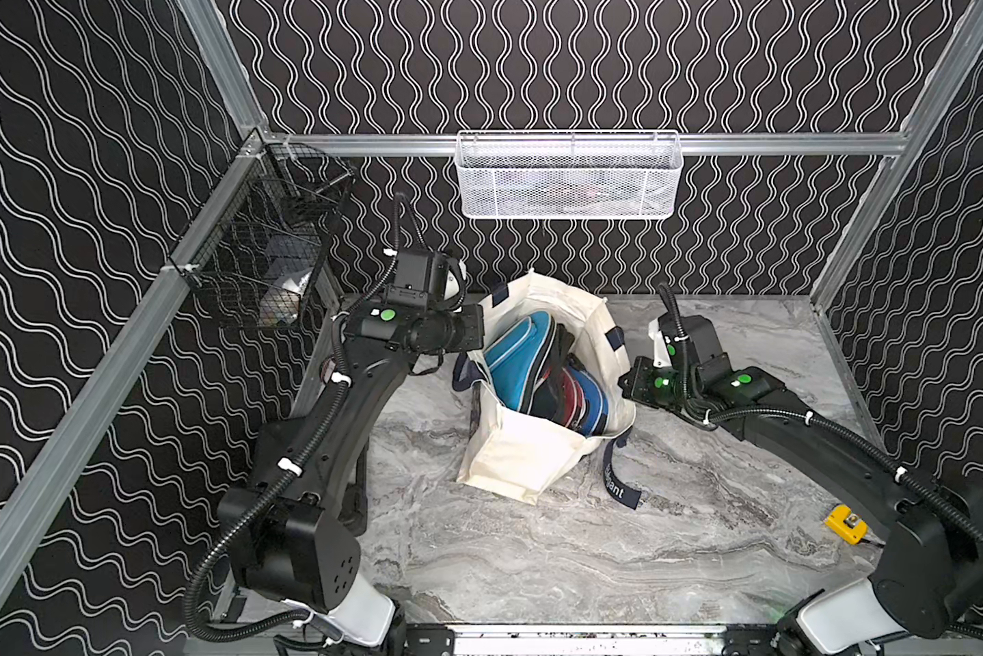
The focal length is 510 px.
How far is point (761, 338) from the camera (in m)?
1.16
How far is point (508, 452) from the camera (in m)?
0.81
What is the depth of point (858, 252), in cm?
112.3
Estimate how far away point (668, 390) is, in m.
0.72
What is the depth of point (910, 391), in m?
0.95
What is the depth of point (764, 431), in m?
0.56
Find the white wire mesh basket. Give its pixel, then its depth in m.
(569, 173), 1.296 m
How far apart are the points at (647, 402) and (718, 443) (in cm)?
31.3
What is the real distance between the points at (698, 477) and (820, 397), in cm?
34.2
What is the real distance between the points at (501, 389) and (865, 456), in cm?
49.1
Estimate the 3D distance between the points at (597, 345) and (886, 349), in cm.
60.2
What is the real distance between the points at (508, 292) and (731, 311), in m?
0.60
